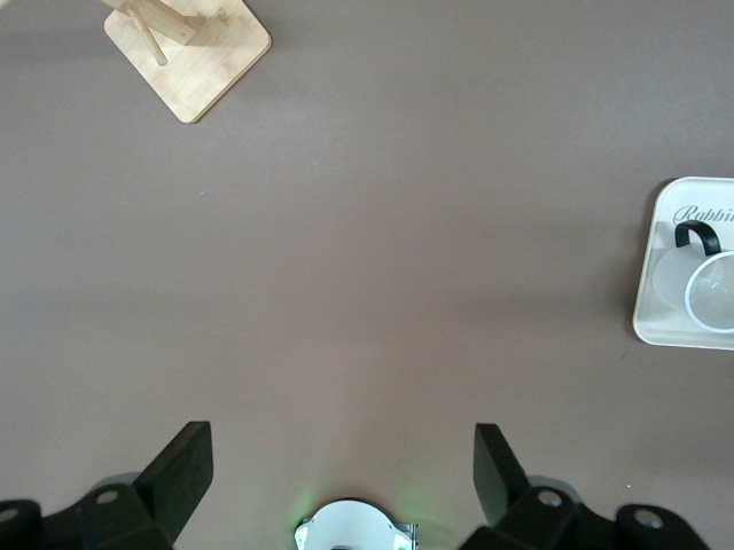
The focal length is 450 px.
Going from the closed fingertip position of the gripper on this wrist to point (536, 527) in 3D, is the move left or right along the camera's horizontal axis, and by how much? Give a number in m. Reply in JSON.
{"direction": "right", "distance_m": 0.046}

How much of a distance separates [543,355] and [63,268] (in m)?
0.714

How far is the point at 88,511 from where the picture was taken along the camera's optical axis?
100mm

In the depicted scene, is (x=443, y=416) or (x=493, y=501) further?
(x=443, y=416)

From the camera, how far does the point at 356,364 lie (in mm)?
652

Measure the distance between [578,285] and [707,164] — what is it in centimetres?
21.0

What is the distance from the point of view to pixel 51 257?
0.657 m

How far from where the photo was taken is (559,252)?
0.587 meters

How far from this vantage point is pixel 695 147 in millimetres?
541

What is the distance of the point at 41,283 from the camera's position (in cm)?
66.9

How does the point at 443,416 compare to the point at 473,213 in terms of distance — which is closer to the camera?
the point at 473,213

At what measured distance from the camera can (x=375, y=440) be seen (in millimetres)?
679

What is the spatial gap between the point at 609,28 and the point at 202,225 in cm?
57.3

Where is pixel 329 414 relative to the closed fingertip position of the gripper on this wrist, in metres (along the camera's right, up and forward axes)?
(-0.052, -0.142, 0.511)

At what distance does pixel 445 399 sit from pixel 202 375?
37.0cm

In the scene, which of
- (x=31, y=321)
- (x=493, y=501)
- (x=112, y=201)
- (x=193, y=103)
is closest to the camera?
(x=493, y=501)

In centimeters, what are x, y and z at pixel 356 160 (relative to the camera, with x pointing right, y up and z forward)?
(-1.9, 15.6, 58.3)

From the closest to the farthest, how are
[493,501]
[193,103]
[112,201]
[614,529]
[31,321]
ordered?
[614,529] → [493,501] → [193,103] → [112,201] → [31,321]

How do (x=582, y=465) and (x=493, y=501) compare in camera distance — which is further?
(x=582, y=465)

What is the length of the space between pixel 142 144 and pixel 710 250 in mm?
719

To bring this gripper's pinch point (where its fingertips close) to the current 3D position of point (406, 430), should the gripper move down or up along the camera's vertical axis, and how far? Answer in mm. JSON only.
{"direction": "down", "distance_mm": 165}

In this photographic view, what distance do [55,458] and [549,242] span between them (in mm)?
861

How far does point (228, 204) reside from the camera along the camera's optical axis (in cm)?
61.3

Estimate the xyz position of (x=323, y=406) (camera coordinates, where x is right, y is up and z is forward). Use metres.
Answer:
(-0.071, -0.192, 0.673)

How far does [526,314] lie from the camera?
61.0cm

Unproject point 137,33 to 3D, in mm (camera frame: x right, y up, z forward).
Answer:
(-298, 314, 562)

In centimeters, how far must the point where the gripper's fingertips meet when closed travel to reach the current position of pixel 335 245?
46.3
